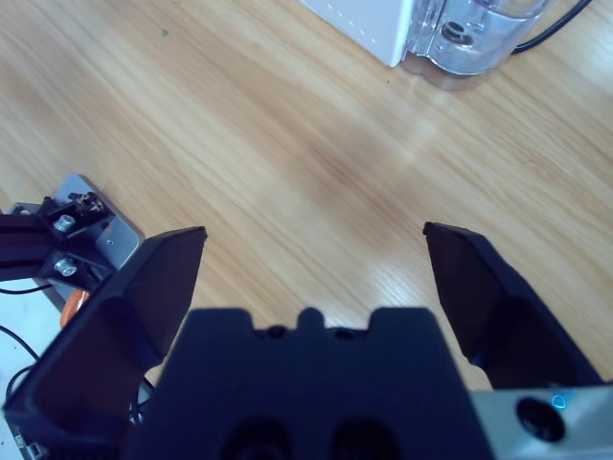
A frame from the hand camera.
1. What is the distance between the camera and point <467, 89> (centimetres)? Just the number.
23.5
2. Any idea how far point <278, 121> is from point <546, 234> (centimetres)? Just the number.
24.8
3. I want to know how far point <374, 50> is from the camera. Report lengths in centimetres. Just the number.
23.9
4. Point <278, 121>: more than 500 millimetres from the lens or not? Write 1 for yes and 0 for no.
0
